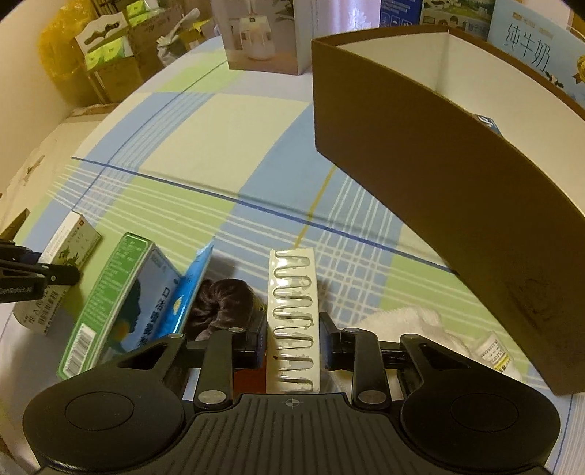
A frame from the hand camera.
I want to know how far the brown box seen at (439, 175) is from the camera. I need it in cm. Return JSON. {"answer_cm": 15.3}
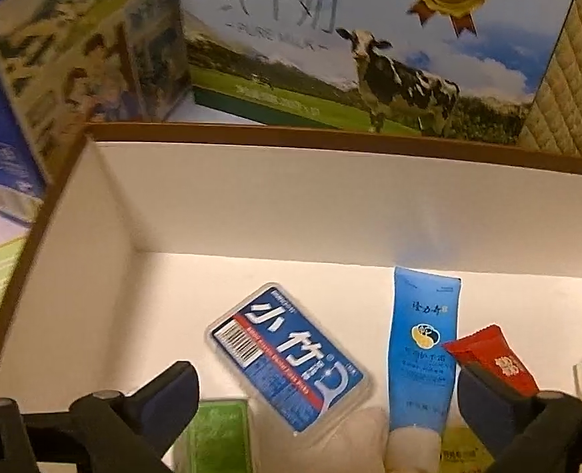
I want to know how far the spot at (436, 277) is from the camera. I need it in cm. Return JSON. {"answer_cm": 32.3}
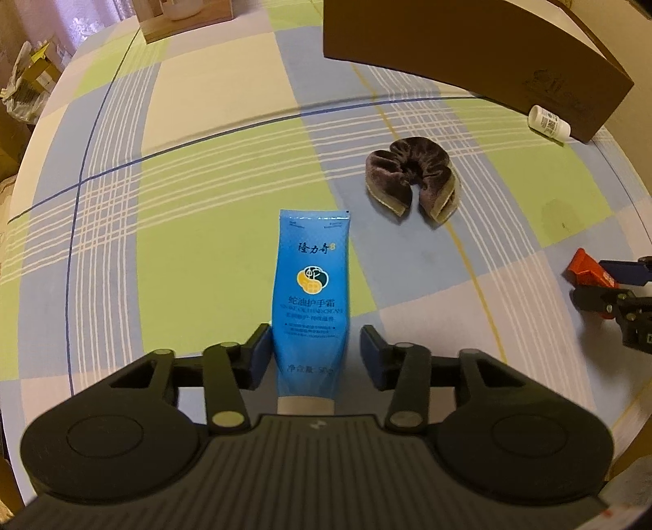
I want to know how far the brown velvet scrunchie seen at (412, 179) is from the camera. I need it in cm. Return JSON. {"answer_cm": 19.5}
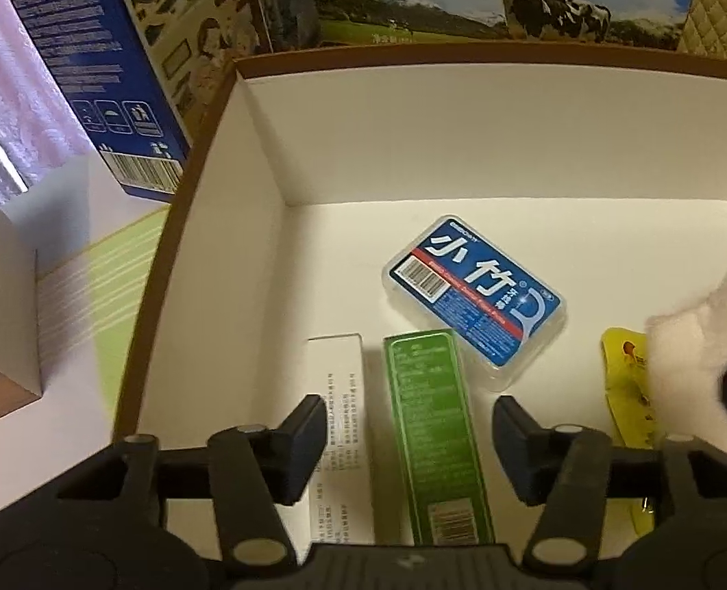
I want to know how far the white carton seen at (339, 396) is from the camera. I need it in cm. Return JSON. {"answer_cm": 21.9}
